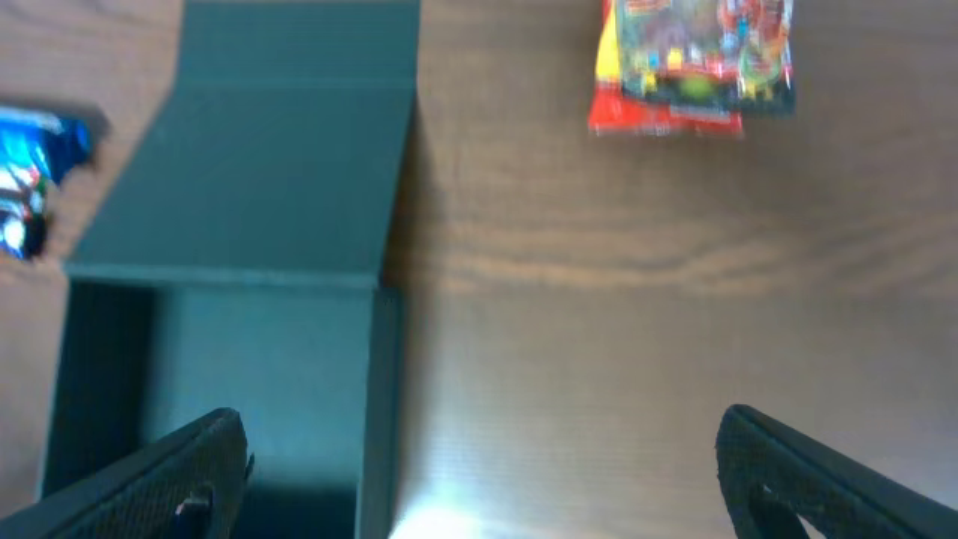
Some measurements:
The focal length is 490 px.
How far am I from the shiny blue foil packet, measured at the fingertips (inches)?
~16.7 inches
